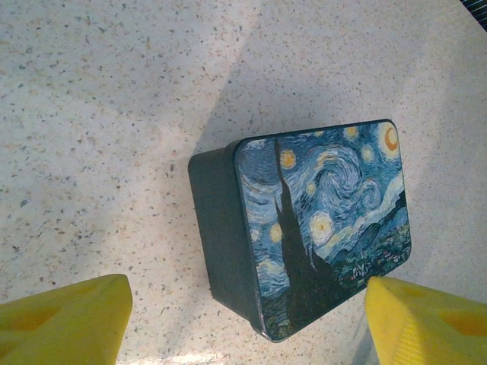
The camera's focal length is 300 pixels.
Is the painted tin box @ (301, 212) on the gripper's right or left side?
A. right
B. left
A. right
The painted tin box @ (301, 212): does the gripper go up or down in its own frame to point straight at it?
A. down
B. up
A. down
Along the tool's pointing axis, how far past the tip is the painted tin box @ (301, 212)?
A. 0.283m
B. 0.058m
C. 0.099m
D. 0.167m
C. 0.099m
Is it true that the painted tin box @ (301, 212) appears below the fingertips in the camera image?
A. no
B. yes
A. no
